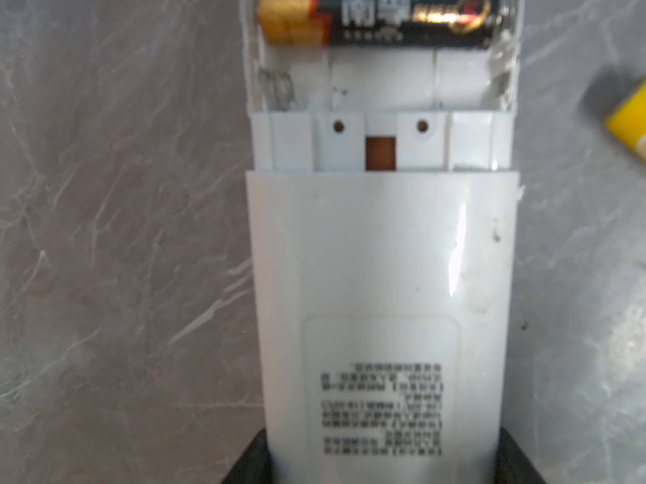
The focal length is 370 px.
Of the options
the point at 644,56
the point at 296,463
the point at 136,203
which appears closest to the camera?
the point at 644,56

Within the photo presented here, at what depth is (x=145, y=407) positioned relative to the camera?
0.158 meters

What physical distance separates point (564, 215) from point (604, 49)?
0.031 m

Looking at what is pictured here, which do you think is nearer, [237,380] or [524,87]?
[524,87]

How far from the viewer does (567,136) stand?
0.221ft

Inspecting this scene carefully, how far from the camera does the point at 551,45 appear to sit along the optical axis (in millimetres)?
66

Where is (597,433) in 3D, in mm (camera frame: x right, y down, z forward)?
(65, 43, 77)

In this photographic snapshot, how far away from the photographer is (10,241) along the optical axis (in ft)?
0.574

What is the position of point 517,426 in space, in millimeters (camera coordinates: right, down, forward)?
(49, 44, 86)

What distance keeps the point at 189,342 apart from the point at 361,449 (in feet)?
0.267

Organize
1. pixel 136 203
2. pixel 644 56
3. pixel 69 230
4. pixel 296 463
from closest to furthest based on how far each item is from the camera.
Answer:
pixel 644 56
pixel 296 463
pixel 136 203
pixel 69 230

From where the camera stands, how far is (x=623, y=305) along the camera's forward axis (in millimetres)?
69

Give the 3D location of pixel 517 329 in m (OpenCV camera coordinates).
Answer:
(0.046, 0.020, 0.081)

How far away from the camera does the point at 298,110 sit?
0.076 m

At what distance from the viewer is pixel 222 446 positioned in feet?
0.464

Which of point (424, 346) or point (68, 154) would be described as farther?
point (68, 154)

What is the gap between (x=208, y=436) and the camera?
144 mm

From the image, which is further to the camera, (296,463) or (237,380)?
(237,380)

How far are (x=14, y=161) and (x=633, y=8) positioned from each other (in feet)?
0.655

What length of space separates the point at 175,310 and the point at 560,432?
4.83 inches

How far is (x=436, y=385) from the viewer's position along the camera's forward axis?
0.070 meters

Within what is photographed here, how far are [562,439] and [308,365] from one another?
0.065 meters

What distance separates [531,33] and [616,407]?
0.259 ft
